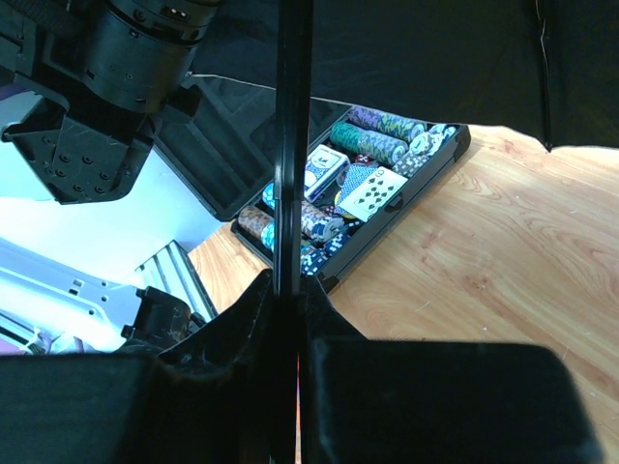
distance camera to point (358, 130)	0.653 m.
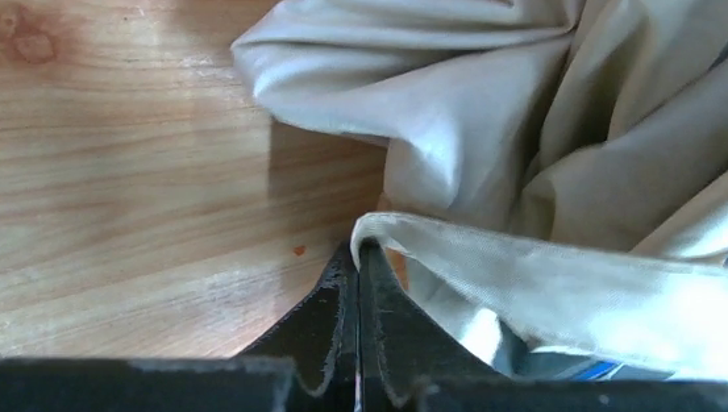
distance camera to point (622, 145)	0.130 m.
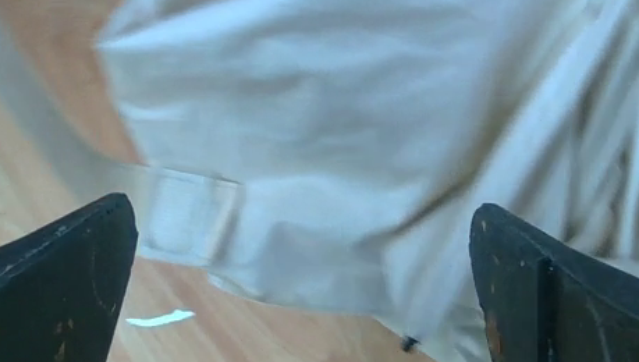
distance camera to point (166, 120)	0.183 m.
